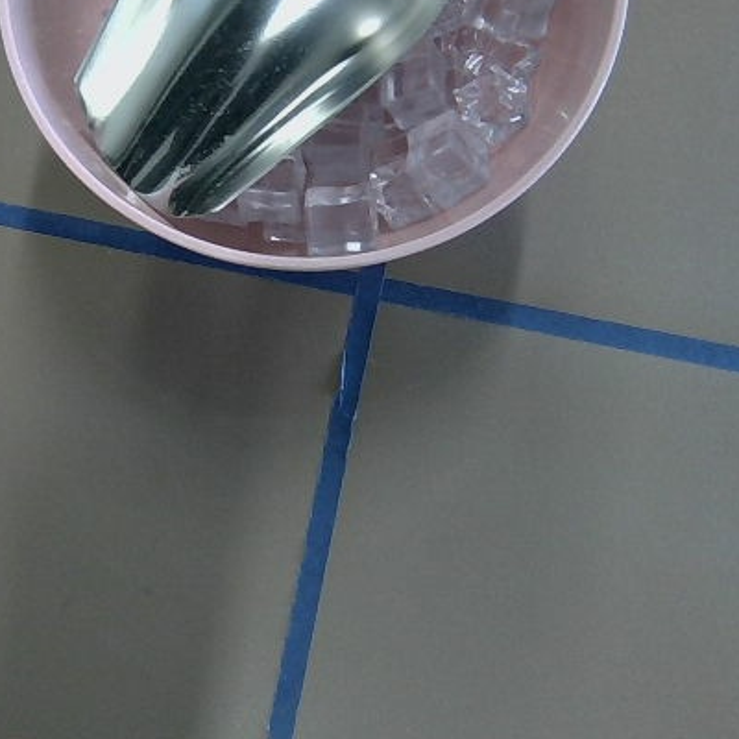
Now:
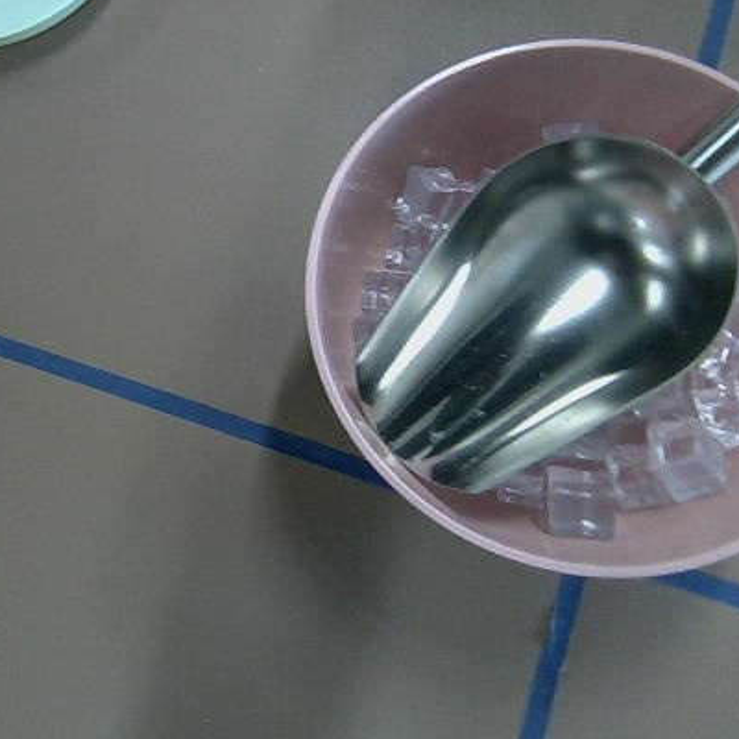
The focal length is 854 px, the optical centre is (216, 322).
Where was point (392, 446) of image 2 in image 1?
[130, 183]
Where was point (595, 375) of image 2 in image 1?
[332, 68]
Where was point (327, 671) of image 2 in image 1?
[113, 455]
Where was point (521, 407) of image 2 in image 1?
[259, 116]
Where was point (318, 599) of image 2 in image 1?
[97, 383]
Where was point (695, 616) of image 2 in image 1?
[487, 344]
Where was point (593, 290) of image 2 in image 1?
out of view
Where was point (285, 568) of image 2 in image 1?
[59, 355]
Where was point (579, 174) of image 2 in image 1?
out of view
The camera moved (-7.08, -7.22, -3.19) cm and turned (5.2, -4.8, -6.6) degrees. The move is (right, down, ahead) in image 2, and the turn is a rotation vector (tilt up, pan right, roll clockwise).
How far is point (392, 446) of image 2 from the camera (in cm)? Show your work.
Match in image 1: (130, 183)
Lens distortion: small
With the camera's turn undone = (130, 183) rotated by (-5.2, 4.8, 6.6) degrees = (214, 257)
Disparity in y = 257 - 446 = -189 px
Pixels from centre = 257 - 322 = -65 px
Depth = (focal length · move down - pixels from centre · move ahead) / disparity = (854 · (-7.22) - (-65) · (-3.19)) / (-189) = (-6165.88 - 207.35) / (-189) = -6373.23 / (-189) = 33.7 cm
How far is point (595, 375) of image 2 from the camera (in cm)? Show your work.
Match in image 1: (332, 68)
Lens distortion: small
With the camera's turn undone = (332, 68) rotated by (-5.2, 4.8, 6.6) degrees = (426, 166)
Disparity in y = 166 - 375 = -209 px
Pixels from centre = 166 - 322 = -156 px
Depth = (focal length · move down - pixels from centre · move ahead) / disparity = (854 · (-7.22) - (-156) · (-3.19)) / (-209) = (-6165.88 - 497.64) / (-209) = -6663.52 / (-209) = 31.9 cm
